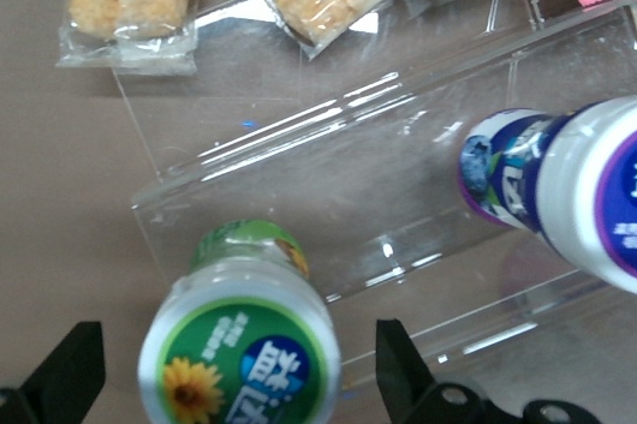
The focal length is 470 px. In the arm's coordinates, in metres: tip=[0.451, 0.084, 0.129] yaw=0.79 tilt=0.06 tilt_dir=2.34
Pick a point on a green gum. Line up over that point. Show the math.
Green gum: at (239, 372)
Where the gripper would land: (243, 325)
Offset right in the image ≈ 0.001 m
Offset up in the image ≈ 0.001 m
Image right, in the arm's axes = (cos(yaw), sin(yaw)) = (cos(0.79), sin(0.79)) = (0.704, 0.710)
Image up, in the arm's axes = (-sin(yaw), cos(yaw)) = (-0.710, 0.704)
Move = offset right × image right + offset up × image up = 0.001 × (0.704, 0.710) + 0.001 × (-0.710, 0.704) = (0.000, 0.001) m
Goal = tip + move = (0.451, 0.084) + (0.000, 0.001) = (0.451, 0.085) m
Length of the move = √(0.000² + 0.001²) = 0.001 m
Lined up before moving (within 0.02 m)? 0.001 < 0.02, so yes
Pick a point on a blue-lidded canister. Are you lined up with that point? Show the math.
Blue-lidded canister: at (603, 195)
Where the gripper would land: (243, 325)
Offset right in the image ≈ 0.097 m
Offset up in the image ≈ 0.046 m
Image right, in the arm's axes = (cos(yaw), sin(yaw)) = (cos(0.79), sin(0.79)) = (0.704, 0.710)
Image up, in the arm's axes = (-sin(yaw), cos(yaw)) = (-0.710, 0.704)
Move = offset right × image right + offset up × image up = 0.097 × (0.704, 0.710) + 0.046 × (-0.710, 0.704) = (0.036, 0.101) m
Goal = tip + move = (0.451, 0.084) + (0.036, 0.101) = (0.487, 0.185) m
Length of the move = √(0.036² + 0.101²) = 0.107 m
Lined up (within 0.02 m)? 0.107 ≥ 0.02, so no
